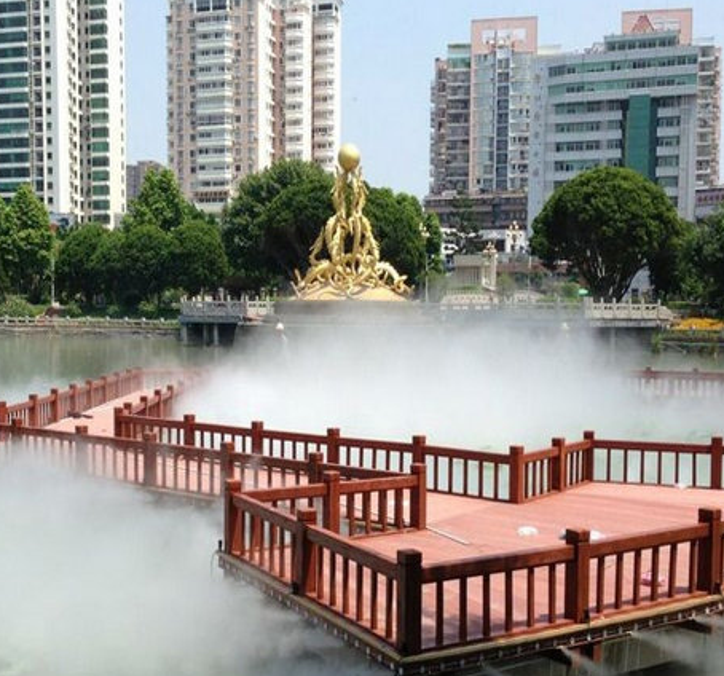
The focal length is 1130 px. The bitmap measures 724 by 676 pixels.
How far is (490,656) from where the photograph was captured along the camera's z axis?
22.9 feet

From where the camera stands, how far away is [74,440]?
44.1 feet

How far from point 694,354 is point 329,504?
4257 centimetres

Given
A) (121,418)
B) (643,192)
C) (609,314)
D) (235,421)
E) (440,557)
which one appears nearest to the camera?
(440,557)

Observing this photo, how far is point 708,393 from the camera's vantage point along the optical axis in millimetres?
24667

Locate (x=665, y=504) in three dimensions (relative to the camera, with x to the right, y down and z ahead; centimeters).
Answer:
(297, 164, 1126)

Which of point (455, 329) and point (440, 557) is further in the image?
point (455, 329)

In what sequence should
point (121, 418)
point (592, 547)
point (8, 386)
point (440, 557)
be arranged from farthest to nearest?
point (8, 386) > point (121, 418) > point (440, 557) > point (592, 547)

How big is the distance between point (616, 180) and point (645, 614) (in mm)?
63589

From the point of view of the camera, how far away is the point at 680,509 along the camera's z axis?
36.0 ft

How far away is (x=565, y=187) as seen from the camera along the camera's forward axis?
69.7 m

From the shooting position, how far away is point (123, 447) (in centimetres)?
1284

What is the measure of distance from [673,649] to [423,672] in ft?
8.25

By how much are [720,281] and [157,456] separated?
57.5m

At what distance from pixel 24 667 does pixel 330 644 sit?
7.98ft

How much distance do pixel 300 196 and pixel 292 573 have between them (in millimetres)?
62155

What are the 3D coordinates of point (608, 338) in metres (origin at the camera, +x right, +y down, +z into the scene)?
(11.12, 0.08, 52.41)

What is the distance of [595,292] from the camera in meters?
73.0

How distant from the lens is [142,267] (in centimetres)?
7521

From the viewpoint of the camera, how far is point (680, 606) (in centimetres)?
778

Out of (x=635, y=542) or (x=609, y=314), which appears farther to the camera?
(x=609, y=314)

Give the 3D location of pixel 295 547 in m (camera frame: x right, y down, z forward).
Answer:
(-0.47, 1.50, 8.01)
